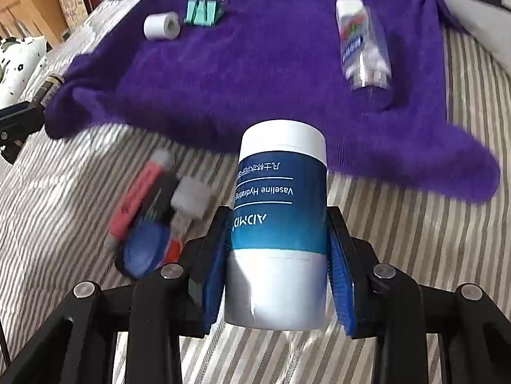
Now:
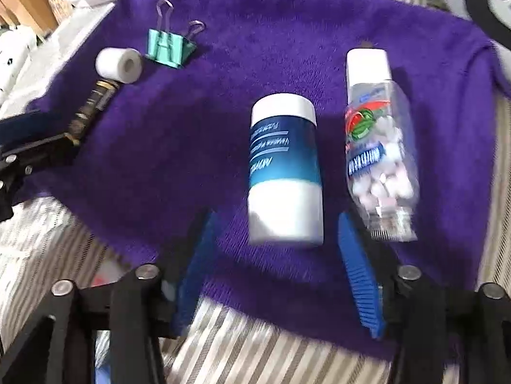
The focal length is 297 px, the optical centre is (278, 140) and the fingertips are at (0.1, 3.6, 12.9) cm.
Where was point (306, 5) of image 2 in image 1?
out of view
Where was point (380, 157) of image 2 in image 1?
[362, 43]
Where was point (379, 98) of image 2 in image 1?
[359, 15]
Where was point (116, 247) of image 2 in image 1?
[166, 137]
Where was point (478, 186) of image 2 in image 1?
[438, 74]
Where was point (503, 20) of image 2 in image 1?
out of view
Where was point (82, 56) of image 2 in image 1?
[127, 21]
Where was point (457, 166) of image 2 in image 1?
[421, 62]
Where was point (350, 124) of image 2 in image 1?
[342, 35]
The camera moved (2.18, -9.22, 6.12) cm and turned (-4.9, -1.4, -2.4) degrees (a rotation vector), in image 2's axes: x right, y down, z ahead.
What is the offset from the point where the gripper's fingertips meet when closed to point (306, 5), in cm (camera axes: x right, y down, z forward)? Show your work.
In image 1: out of view, so can't triangulate
Estimated depth ≈ 20.7 cm
Right of the camera ≈ 2.1 cm
Down from the camera ≈ -10.2 cm
Offset = (right, down, depth) − fingertips = (2.1, -10.2, 20.7) − (0.1, 3.6, 12.9) = (2.0, -13.8, 7.8) cm
Is that point where the fingertips would close? no
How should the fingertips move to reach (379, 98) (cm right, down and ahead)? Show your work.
In image 1: (359, 15)
Lens distortion: too large to triangulate
Estimated depth ≈ 14.4 cm
Right of the camera ≈ 5.1 cm
Down from the camera ≈ -2.1 cm
Offset = (right, down, depth) − fingertips = (5.1, -2.1, 14.4) − (0.1, 3.6, 12.9) = (5.0, -5.7, 1.5) cm
Is that point where the fingertips would close? no
